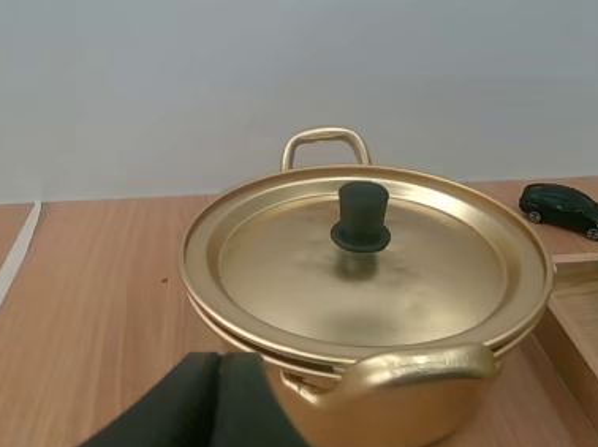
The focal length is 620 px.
the black knob aperture needed: 2.1 cm
depth order the small black toy car vs the lid - farther: The small black toy car
depth reading for the black knob: 27.6 cm
the pot camera range: 24.7 cm
